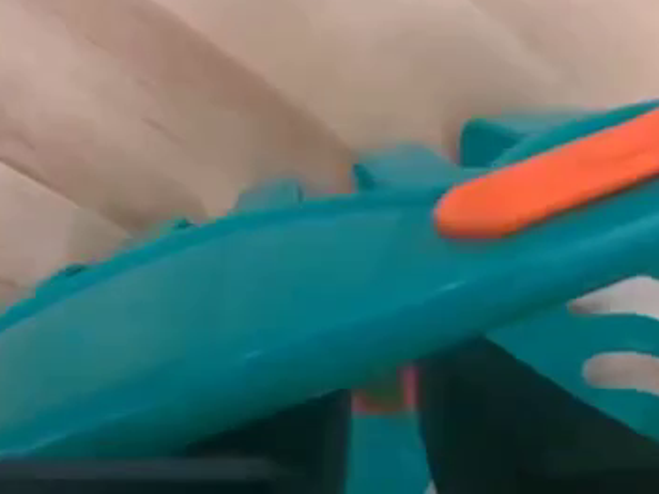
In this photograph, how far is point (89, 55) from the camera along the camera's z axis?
13.7 centimetres

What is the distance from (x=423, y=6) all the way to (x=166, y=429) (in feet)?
0.383

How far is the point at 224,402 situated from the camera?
0.062 metres

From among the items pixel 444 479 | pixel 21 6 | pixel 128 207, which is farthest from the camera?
pixel 128 207

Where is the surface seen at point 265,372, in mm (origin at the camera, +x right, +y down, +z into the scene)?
(-6, 12, 61)

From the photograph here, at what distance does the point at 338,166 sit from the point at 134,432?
4.08 inches

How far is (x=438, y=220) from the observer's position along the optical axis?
0.065 m

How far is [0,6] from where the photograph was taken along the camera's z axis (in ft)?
0.428

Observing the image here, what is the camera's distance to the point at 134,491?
0.035 m

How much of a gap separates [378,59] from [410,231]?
8.8 centimetres

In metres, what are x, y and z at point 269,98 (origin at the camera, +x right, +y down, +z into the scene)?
(-0.015, -0.036, 0.146)

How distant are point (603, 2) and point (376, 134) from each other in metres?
0.065

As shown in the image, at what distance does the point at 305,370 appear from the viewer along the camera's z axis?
61 mm

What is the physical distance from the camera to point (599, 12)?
0.484 feet

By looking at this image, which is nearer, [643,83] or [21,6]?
[21,6]

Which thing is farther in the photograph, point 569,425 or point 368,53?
point 368,53

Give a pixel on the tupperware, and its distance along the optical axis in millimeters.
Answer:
[297, 310], 64 millimeters

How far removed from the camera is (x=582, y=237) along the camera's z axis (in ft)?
0.190
